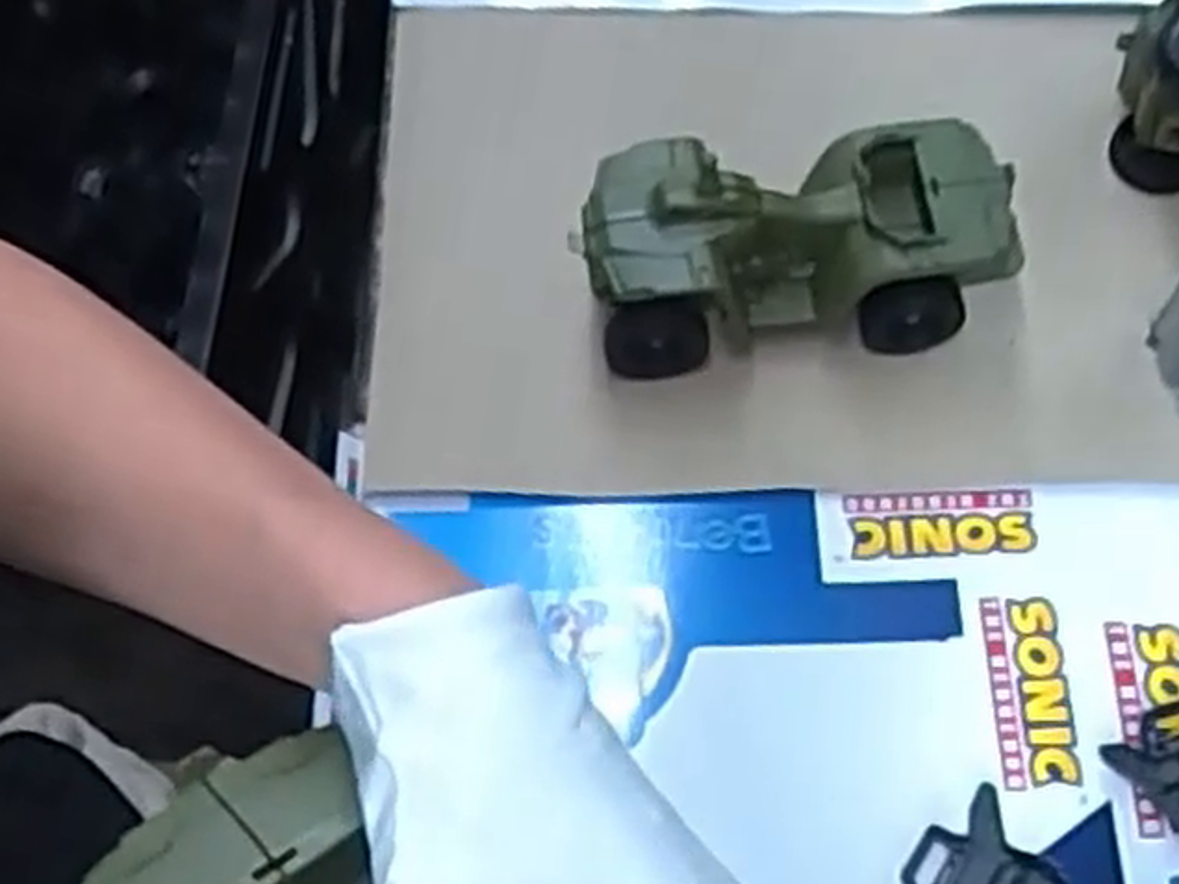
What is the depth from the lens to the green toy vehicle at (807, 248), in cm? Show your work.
Edge pixels: (583, 268), (1016, 225)
Actual size across the line of sight: about 18.8 cm
Apparent size = sqrt((1016 - 583)^2 + (268 - 225)^2) = 435 px
Focal length: about 1390 px
Distance from the camera = focal length * actual size / apparent size = 1390 * 18.8 / 435 = 60.1 cm
